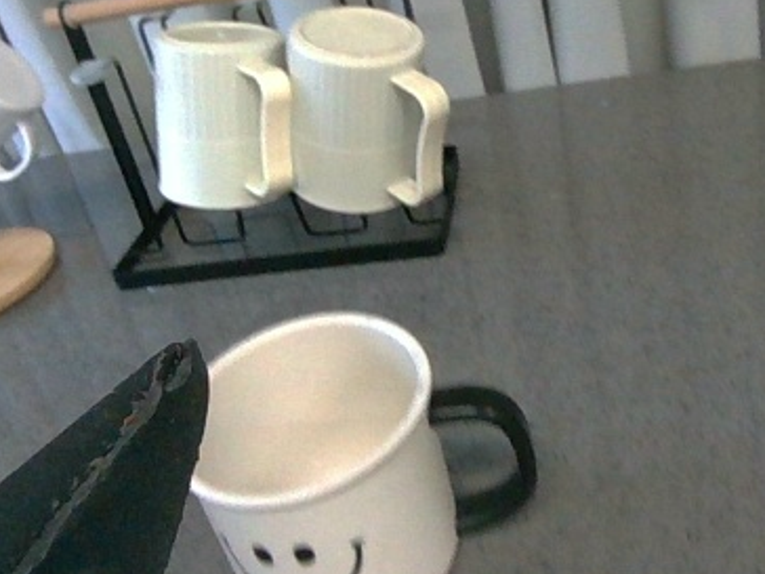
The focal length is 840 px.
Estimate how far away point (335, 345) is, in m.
0.34
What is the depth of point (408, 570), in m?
0.30
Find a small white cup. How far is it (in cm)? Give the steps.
Pixel: (368, 127)
Endpoints: (363, 7), (376, 211)
Size in pixels = √((376 − 363)² + (211 − 7)²) = 204 px
Actual size ≈ 11.9 cm
Depth = focal length × actual size ÷ size in pixels = 840 × 11.9 ÷ 204 = 49.0 cm
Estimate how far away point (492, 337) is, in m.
0.45
